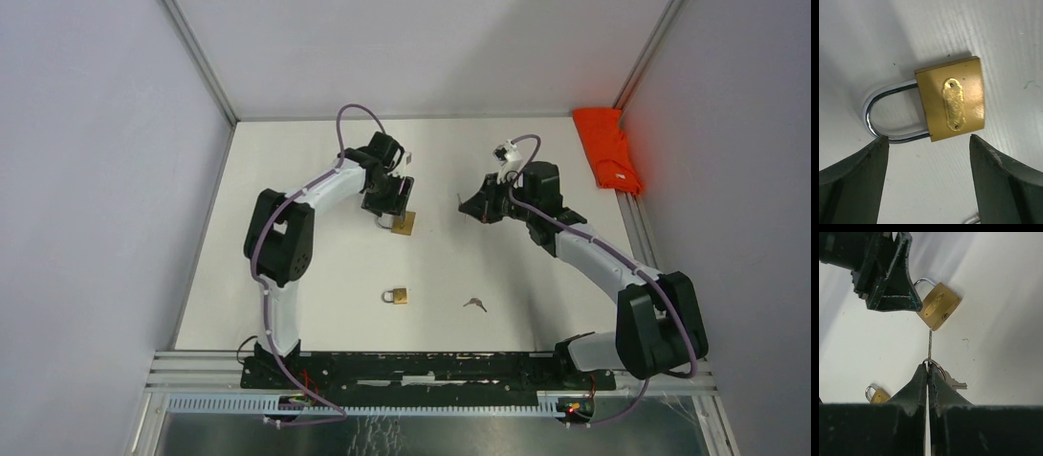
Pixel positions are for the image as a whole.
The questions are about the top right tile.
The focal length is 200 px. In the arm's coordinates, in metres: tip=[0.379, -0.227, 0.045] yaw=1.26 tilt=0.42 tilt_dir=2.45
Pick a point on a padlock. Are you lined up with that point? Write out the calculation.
Padlock: at (952, 100)
Spot straight below the gripper: (925, 124)
Gap right in the picture ≈ 0.021 m
Gap up in the picture ≈ 0.022 m
Picture right, in the arm's axes = (cos(yaw), sin(yaw)) = (cos(1.26), sin(1.26)) = (0.306, 0.952)
Picture up, in the arm's axes = (-sin(yaw), cos(yaw)) = (-0.952, 0.306)
Move = gap right × picture right + gap up × picture up = 0.021 × (0.306, 0.952) + 0.022 × (-0.952, 0.306) = (-0.015, 0.027) m
New position = tip + move = (0.379, -0.227) + (-0.015, 0.027) = (0.364, -0.200) m
Distance to move = √((-0.015)² + 0.027²) = 0.031 m
Lined up (within 0.02 m)? 0.031 ≥ 0.02, so no
